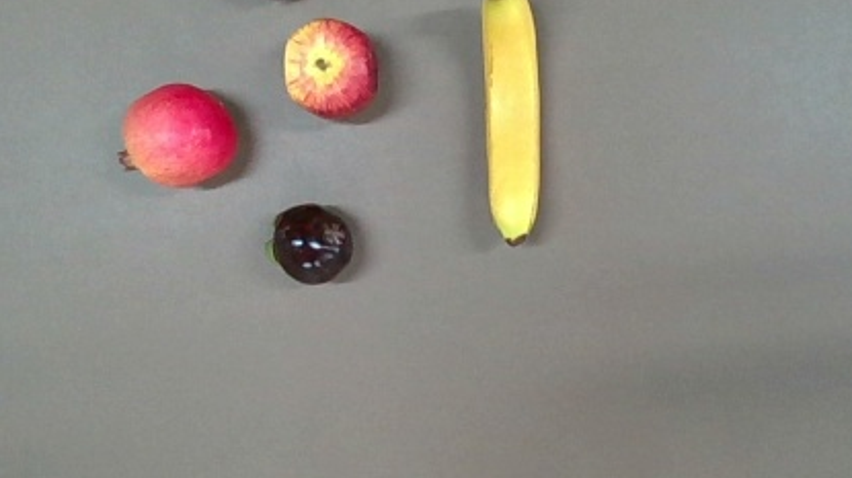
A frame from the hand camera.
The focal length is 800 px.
1. Which way, left or right, should the banana be dragged across the image to reach the apple?
Left.
2. Is the apple under 10 cm wide? Answer yes or no.
Yes.
